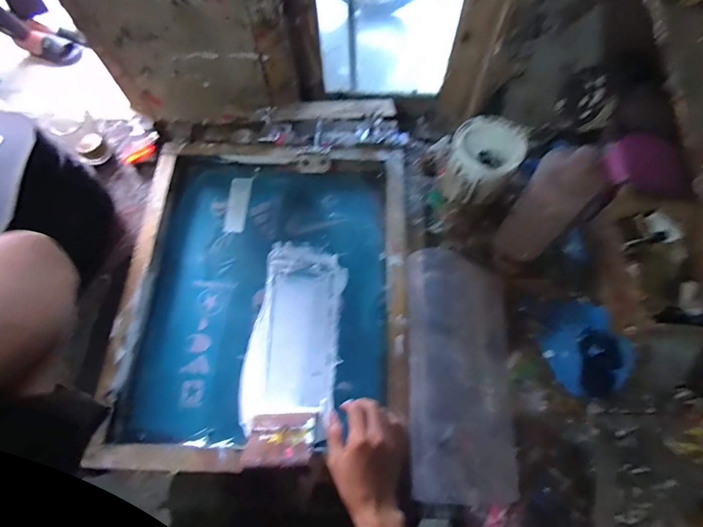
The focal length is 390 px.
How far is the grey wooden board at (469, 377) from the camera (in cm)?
57.3
